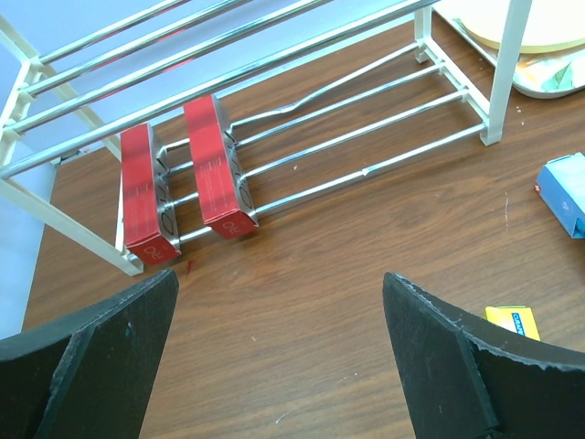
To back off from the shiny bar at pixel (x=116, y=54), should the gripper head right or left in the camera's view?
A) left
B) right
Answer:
B
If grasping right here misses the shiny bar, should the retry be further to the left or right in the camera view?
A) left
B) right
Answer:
A
